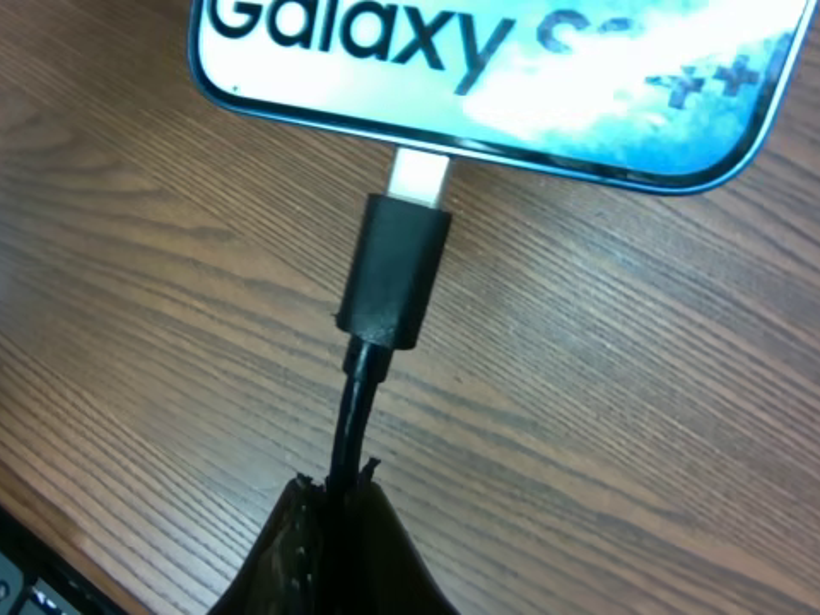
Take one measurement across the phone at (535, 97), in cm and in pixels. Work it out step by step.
Real size ≈ 7.2 cm
Endpoints: (209, 97), (781, 97)
Size in the image = 781 - 209 = 572 px
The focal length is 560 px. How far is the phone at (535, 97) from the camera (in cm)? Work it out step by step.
Distance from the camera = focal length * real size / size in the image = 560 * 7.2 / 572 = 7.0 cm
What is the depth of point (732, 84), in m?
0.062
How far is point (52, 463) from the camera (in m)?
0.308
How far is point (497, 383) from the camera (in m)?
0.259
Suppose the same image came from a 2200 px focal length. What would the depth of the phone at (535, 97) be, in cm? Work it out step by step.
Distance from the camera = focal length * real size / size in the image = 2200 * 7.2 / 572 = 27.7 cm
